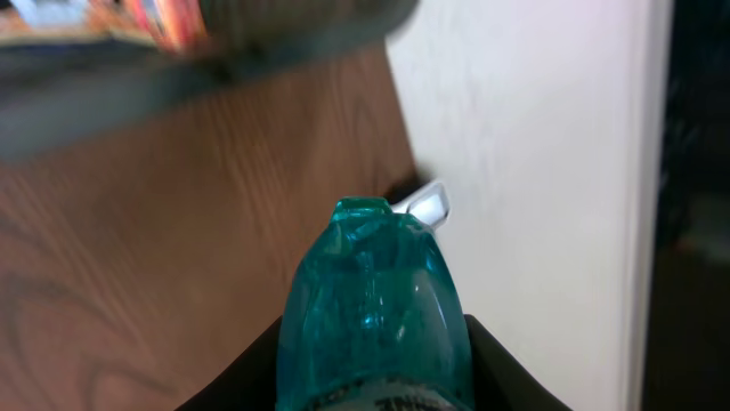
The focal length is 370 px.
Depth comparison of pixel (164, 198) and pixel (447, 248): the farther is pixel (447, 248).
Pixel (22, 344) has a depth from the camera of 33.2 centimeters.
As the crow flies, pixel (292, 193) to pixel (502, 198) is 36.4 centimeters.
As far as I can tell, pixel (706, 322) is 59.1 centimeters from the camera.
The distance of pixel (447, 248) from pixel (164, 198) is about 57.6 centimeters.
The z-distance from the camera to pixel (440, 72) is 58.7 centimeters.
